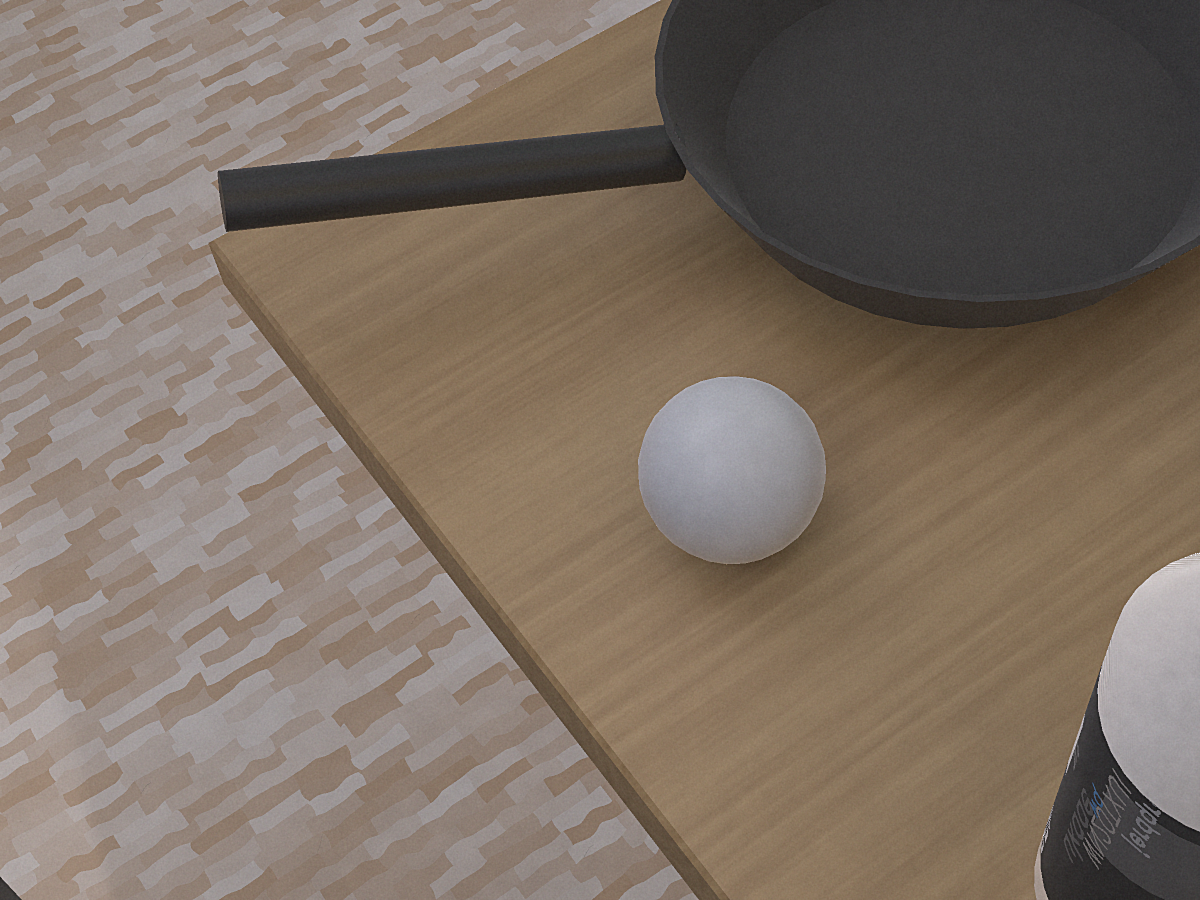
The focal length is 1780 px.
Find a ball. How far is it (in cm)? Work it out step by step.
Location: (731, 470)
Edges: (638, 470), (825, 470)
Apparent size = 825 - 638 = 187 px
Physical size ≈ 6.1 cm
Depth = focal length * physical size / apparent size = 1780 * 6.1 / 187 = 58.1 cm
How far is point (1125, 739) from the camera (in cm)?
42.2
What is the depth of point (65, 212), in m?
1.76
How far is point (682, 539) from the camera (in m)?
0.58
